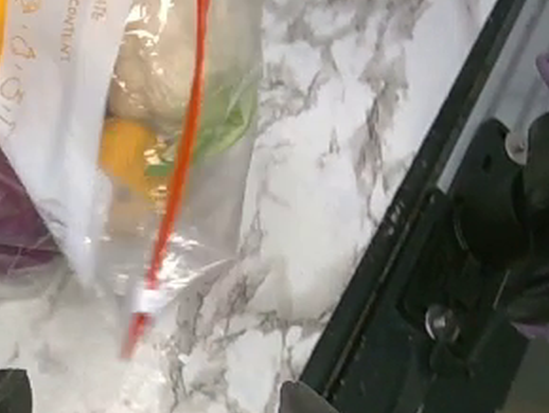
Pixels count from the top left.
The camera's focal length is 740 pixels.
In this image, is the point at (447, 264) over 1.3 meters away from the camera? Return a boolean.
False
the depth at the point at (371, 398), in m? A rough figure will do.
0.50
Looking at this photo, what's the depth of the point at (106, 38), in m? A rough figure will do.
0.26
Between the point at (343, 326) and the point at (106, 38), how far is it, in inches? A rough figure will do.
12
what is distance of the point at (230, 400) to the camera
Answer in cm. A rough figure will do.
45
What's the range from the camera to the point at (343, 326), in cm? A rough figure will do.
51
